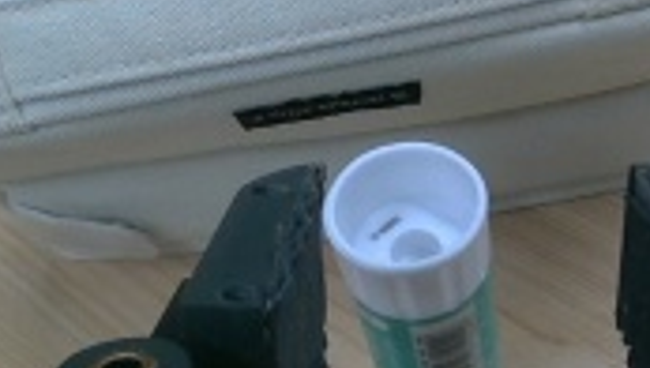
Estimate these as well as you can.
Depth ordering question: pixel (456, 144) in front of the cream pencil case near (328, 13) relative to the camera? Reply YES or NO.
NO

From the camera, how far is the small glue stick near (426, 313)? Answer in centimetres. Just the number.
13

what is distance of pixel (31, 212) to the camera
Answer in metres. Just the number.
0.23

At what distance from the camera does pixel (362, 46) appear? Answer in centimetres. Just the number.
16

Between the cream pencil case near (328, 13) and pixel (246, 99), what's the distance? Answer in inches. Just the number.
1

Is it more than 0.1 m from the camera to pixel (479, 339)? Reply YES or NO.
YES

